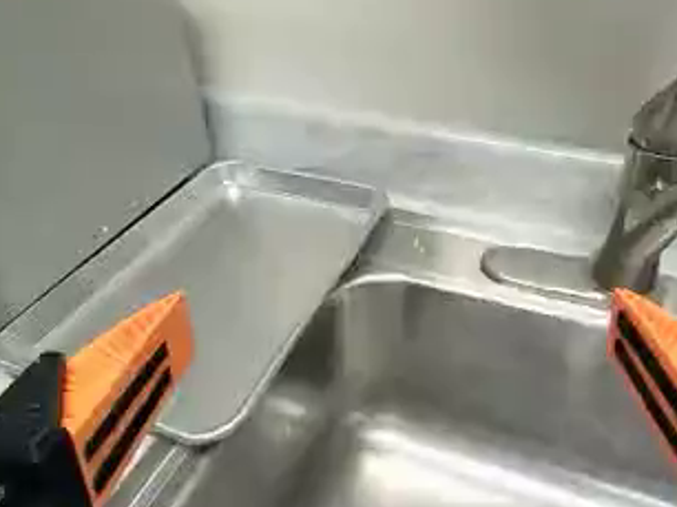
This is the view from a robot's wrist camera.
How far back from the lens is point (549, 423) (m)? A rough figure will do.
0.53
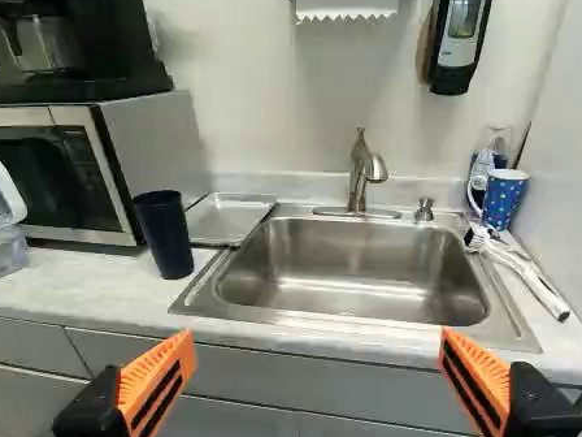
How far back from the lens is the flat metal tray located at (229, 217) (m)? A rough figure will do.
0.87
